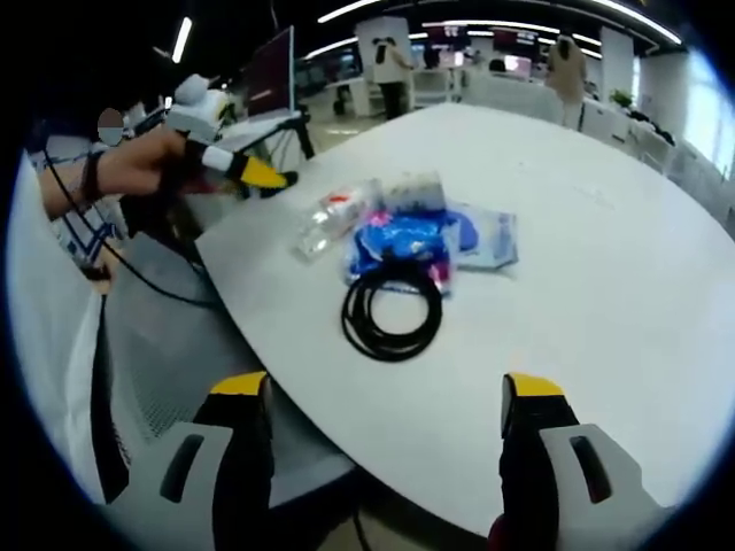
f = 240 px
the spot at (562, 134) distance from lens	57.3 centimeters
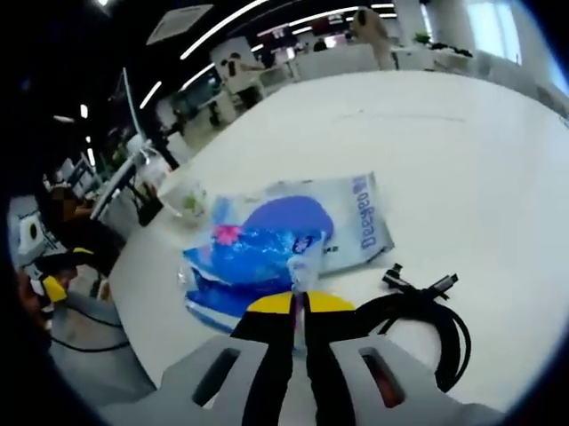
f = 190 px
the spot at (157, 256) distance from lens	26.3 centimeters
